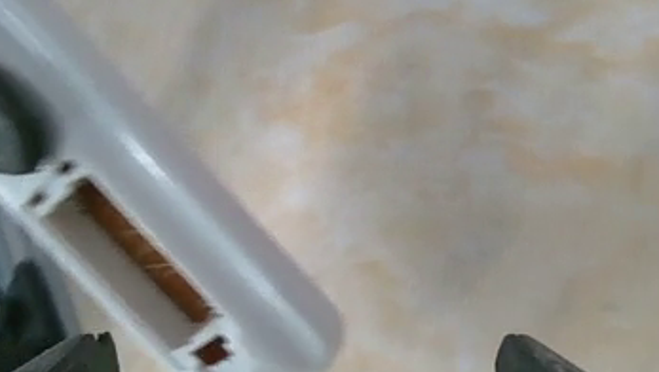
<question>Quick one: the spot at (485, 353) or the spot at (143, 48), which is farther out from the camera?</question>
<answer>The spot at (143, 48) lies farther out.</answer>
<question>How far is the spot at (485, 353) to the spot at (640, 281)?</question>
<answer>Somewhere around 5 centimeters.</answer>
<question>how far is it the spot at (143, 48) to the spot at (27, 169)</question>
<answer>Estimated: 31 centimeters.</answer>
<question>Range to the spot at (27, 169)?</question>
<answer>I'd estimate 18 centimeters.</answer>
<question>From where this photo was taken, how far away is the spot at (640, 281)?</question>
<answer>Around 21 centimeters.</answer>
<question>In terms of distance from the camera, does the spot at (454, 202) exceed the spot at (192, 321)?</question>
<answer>Yes</answer>
